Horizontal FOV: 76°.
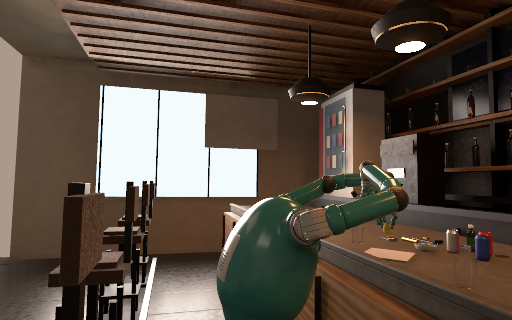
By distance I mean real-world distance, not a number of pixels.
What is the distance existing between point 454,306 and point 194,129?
17.566 ft

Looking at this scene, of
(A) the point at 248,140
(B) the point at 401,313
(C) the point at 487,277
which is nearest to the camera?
(B) the point at 401,313

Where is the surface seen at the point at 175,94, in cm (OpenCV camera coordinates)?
(-146.1, -118.9, 592.6)

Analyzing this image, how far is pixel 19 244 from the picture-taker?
5.189 m

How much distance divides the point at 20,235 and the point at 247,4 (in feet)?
16.311

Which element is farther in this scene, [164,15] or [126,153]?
[126,153]

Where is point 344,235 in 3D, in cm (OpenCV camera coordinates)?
(60.7, 51.8, 224.1)

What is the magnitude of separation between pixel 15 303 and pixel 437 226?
4.164 meters

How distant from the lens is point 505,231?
7.257ft

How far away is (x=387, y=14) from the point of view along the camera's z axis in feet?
6.677

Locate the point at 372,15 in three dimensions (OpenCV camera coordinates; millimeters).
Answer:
(1218, -1510, 3413)

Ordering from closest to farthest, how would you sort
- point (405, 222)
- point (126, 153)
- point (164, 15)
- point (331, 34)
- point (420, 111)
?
point (405, 222)
point (164, 15)
point (331, 34)
point (420, 111)
point (126, 153)

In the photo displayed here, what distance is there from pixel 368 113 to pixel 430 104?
2.519 feet

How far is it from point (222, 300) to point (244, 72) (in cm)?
459.6

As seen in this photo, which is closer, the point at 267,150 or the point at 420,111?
the point at 420,111

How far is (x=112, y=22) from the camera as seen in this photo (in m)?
3.732

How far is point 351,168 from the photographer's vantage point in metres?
4.272

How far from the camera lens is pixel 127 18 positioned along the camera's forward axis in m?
3.607

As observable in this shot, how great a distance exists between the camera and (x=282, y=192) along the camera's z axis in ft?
20.839

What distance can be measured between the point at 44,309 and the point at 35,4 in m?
3.359

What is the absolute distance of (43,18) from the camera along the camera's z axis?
4.113m

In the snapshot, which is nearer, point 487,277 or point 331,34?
point 487,277

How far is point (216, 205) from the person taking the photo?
601.4 centimetres
